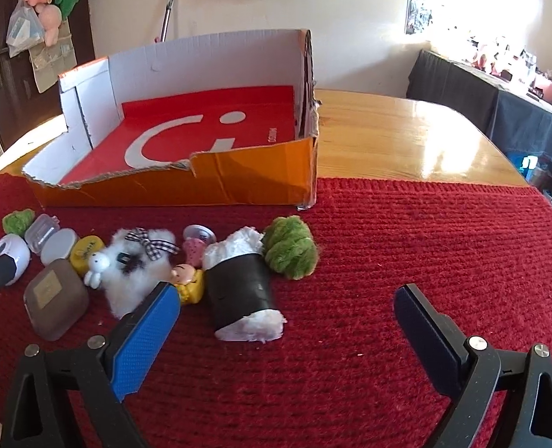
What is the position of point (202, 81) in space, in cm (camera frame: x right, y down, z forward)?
(-10.9, -21.0, 34.4)

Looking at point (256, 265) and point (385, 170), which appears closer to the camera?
point (256, 265)

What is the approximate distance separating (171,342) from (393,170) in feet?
0.791

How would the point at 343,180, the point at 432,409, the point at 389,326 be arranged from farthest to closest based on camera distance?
the point at 343,180 → the point at 389,326 → the point at 432,409

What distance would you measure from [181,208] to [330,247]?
0.118 metres

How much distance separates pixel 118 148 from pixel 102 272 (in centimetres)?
24.0

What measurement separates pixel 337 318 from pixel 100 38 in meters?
1.406

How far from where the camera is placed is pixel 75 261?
14.1cm

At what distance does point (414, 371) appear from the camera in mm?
107

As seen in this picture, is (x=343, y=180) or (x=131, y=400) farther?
(x=343, y=180)

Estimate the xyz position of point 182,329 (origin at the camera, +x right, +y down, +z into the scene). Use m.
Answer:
(-0.050, 0.057, 0.130)

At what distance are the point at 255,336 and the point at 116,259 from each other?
101 mm

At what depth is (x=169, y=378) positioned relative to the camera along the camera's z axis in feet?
0.358

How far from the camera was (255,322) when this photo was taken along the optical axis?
118 mm

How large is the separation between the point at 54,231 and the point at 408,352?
26.6 centimetres

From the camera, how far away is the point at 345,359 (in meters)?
0.117

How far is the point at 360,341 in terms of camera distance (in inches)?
4.85

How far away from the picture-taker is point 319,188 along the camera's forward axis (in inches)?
8.62

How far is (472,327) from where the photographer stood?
11.9cm

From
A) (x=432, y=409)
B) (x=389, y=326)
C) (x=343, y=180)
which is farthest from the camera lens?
(x=343, y=180)

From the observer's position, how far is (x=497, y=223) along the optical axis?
0.184 m

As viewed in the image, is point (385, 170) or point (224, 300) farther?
point (385, 170)

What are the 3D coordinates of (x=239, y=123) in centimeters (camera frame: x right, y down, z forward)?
(-4.6, -12.8, 32.2)
